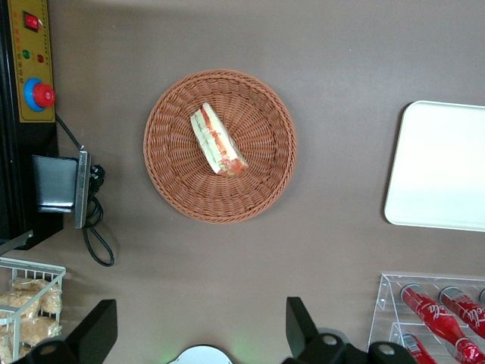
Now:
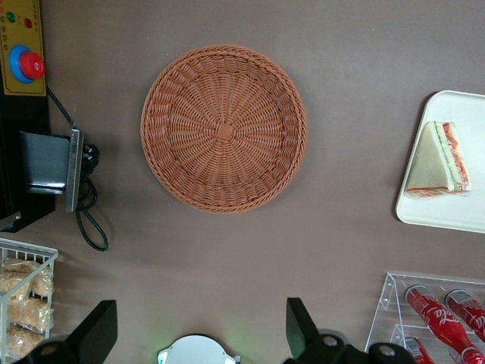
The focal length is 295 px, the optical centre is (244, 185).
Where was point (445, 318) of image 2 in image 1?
[438, 313]
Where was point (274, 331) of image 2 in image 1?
[277, 337]
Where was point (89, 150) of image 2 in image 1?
[96, 170]
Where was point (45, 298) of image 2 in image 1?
[54, 315]
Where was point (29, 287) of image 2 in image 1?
[38, 304]
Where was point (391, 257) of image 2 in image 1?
[384, 258]
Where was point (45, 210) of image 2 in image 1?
[55, 228]
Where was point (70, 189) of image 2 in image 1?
[79, 207]
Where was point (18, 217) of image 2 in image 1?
[30, 235]
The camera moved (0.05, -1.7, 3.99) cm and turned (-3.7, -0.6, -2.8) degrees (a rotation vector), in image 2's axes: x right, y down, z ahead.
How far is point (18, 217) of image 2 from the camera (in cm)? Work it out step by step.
In image 1: (30, 235)
Lens distortion: small
With the camera's turn undone = (30, 235) rotated by (3.7, 0.6, 2.8) degrees = (35, 205)
Parallax in x = 35 - 18 = 17 px
Pixels from centre = 35 - 244 = -209 px
Depth = (focal length · move right - pixels from centre · move ahead) / parallax = (295 · 0.05 - (-209) · 3.99) / 17 = (14.75 - (-833.91)) / 17 = 848.66 / 17 = 49.9 cm
